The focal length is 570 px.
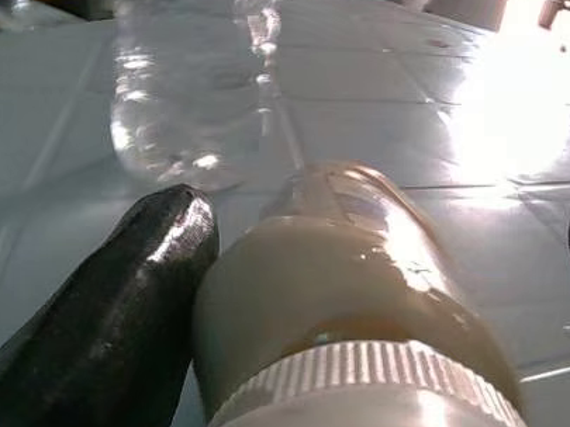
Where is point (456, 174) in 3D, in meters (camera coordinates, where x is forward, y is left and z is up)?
(0.286, -0.089, 0.020)

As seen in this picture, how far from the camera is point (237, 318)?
0.07m

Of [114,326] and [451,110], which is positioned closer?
[114,326]

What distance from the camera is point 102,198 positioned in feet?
0.74

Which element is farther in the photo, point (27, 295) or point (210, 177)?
point (210, 177)

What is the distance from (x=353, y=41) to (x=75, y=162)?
0.30 metres

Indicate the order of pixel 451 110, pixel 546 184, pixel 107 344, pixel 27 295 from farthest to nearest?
1. pixel 451 110
2. pixel 546 184
3. pixel 27 295
4. pixel 107 344

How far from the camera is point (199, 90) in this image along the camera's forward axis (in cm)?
20.4

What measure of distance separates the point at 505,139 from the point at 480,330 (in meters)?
0.30

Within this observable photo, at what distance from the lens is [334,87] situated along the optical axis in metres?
0.37

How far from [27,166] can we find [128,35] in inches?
2.83

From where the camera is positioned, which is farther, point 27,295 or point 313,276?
point 27,295

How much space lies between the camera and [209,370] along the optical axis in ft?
0.25

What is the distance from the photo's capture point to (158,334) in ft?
0.24

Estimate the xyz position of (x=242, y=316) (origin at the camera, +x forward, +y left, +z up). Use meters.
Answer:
(0.074, 0.005, -0.013)

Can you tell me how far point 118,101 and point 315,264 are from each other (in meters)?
0.17

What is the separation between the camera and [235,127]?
213mm

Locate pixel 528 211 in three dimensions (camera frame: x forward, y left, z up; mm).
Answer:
(263, -118, 1)

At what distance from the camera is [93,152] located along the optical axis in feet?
0.83

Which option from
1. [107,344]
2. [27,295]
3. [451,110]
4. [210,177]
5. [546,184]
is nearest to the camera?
[107,344]

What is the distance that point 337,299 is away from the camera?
0.229 ft

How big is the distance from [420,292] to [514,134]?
1.038ft
